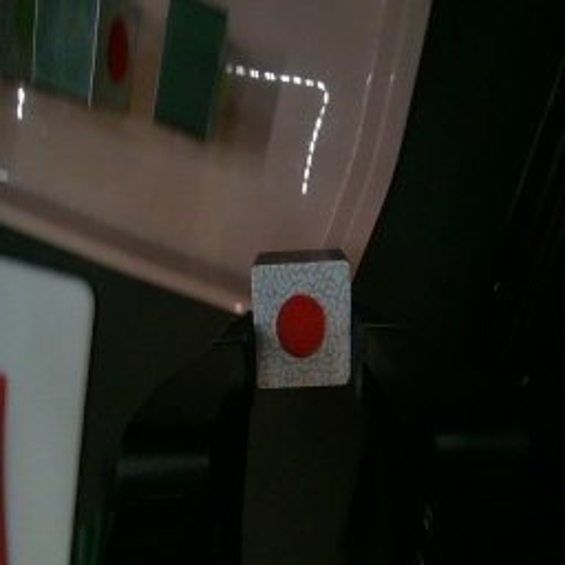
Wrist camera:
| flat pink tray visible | True |
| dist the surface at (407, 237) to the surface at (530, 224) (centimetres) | 6.8 |
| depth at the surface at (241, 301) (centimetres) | 17.9 |
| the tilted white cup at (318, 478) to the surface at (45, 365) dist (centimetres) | Tilted white cup not visible |
